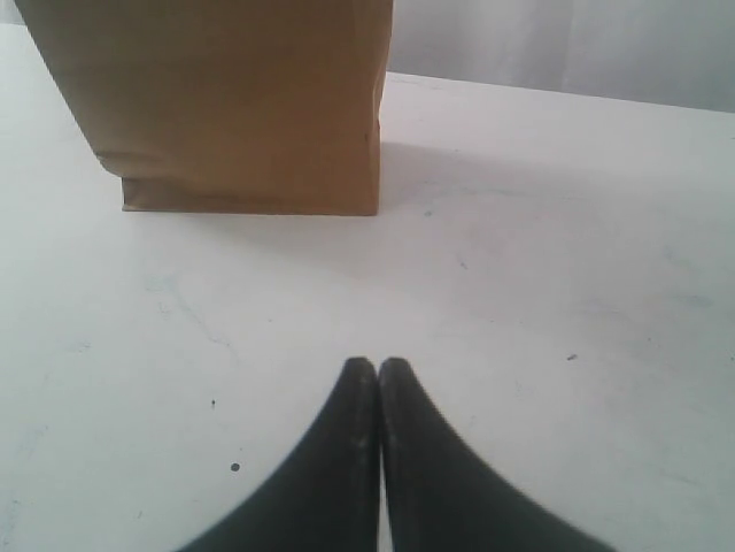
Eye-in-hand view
Is the bag at (230, 104) at less than 20cm from the camera? No
What's the length of the vector from the surface at (70, 513) to the bag at (230, 104)? Reply in plain English. Best guess: 26.6cm.
Say whether the surface at (230, 419) sits closer to the lens than the surface at (74, 274) does. Yes
Estimate how far the surface at (74, 274) lies from the surface at (133, 322) in the physical scene. Reply in plain English. approx 7.8cm
The surface at (631, 324) closer than 56cm to the lens? Yes
